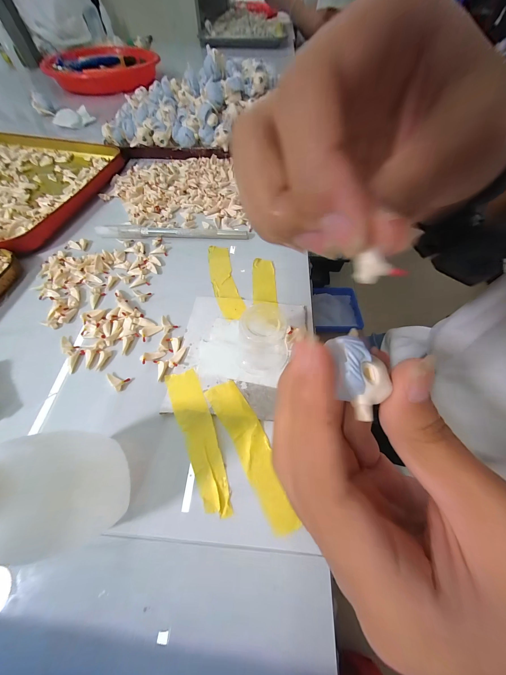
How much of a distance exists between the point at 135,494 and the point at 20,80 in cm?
89.1

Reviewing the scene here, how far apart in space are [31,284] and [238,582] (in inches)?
10.16

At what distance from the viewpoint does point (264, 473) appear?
12.5 centimetres

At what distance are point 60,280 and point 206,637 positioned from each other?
24.8 centimetres

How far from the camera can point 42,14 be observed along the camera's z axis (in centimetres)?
47.3

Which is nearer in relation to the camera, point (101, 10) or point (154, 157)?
point (154, 157)

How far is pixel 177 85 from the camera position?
32.3 cm

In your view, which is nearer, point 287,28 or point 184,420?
point 184,420

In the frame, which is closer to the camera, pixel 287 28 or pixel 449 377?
pixel 449 377

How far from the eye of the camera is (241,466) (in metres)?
0.127

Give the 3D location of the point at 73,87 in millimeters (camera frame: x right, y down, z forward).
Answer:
(-336, -468, 419)

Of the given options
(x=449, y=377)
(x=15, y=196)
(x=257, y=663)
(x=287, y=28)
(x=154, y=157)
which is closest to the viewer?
(x=257, y=663)

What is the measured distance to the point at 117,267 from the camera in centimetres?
20.3

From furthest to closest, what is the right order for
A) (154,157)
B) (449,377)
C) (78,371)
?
1. (154,157)
2. (449,377)
3. (78,371)

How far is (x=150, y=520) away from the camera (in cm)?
11.5

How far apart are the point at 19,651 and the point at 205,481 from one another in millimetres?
88

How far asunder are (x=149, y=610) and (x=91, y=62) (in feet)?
2.615

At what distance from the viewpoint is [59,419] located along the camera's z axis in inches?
5.47

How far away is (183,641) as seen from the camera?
95 millimetres

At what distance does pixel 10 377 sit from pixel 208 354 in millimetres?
137

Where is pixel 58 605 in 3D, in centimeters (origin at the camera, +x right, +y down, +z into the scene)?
(-8.6, 11.8, 9.9)

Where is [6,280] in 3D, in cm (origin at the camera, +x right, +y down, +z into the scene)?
(-20.6, -4.8, 18.8)

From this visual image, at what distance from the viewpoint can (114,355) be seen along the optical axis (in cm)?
16.2
